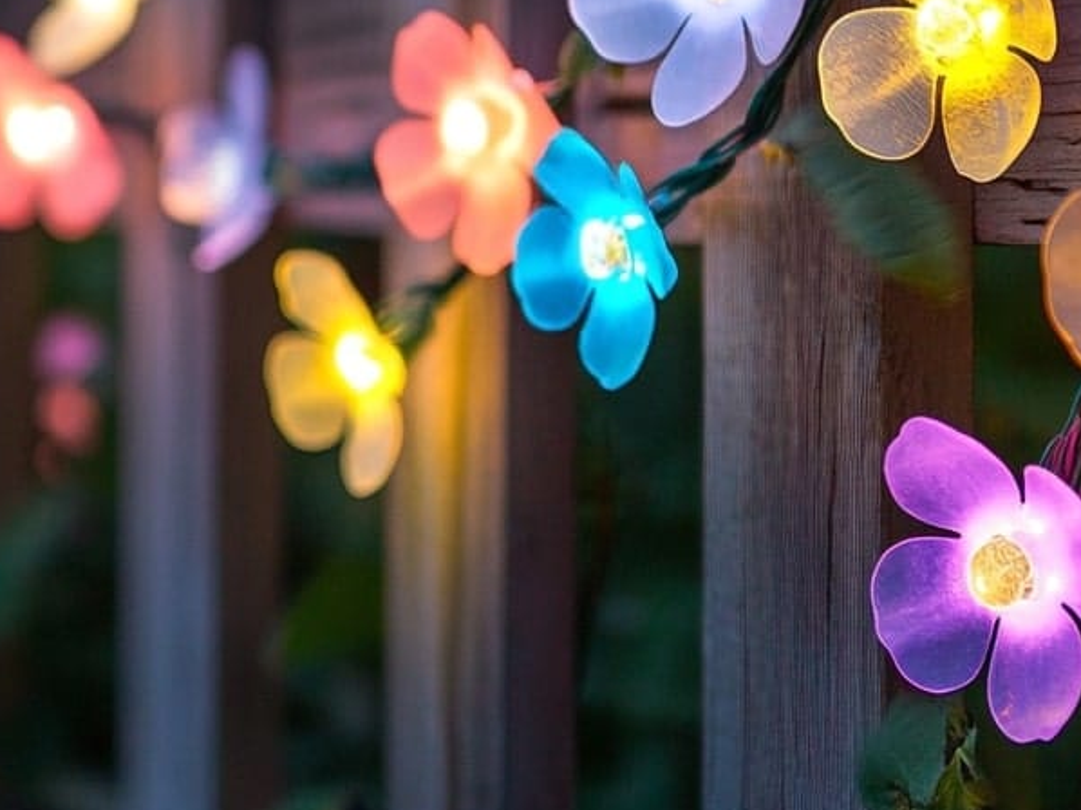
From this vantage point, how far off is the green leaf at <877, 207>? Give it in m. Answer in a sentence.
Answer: In this image, the depth of the green leaf at <877, 207> is roughly 0.496 meters.
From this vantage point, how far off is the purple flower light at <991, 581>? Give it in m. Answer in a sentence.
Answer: In this image, the depth of the purple flower light at <991, 581> is roughly 0.469 meters.
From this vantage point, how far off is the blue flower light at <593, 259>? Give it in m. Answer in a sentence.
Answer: In this image, the depth of the blue flower light at <593, 259> is roughly 0.519 meters.
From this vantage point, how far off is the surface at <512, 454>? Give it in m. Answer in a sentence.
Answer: In this image, the depth of the surface at <512, 454> is roughly 0.624 meters.
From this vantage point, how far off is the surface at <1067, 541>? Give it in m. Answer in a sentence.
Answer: In this image, the depth of the surface at <1067, 541> is roughly 0.455 meters.
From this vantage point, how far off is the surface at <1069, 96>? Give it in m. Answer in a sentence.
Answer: In this image, the depth of the surface at <1069, 96> is roughly 0.496 meters.
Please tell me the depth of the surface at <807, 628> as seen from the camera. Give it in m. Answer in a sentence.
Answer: The distance from the camera to the surface at <807, 628> is 0.536 meters.
